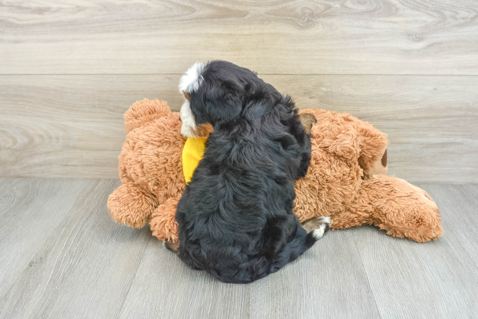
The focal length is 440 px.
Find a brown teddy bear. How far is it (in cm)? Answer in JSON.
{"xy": [317, 194], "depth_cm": 61.9}
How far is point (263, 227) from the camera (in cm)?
54.0
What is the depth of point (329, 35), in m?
0.67
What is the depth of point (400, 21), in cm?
65.7
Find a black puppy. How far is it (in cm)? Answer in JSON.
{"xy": [242, 176], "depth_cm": 52.5}
